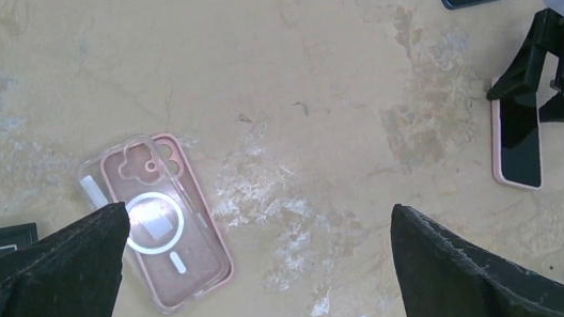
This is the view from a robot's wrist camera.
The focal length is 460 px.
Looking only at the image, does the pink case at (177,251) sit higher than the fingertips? No.
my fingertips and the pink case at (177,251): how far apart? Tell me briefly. 11.5in, roughly.
